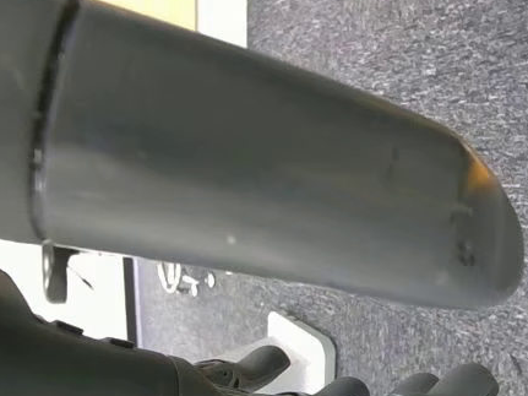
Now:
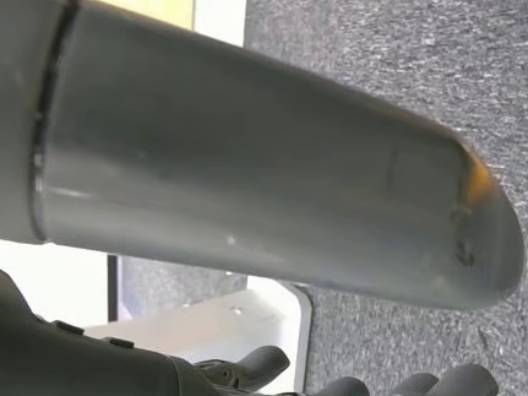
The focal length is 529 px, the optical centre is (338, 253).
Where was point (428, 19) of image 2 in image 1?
[426, 50]
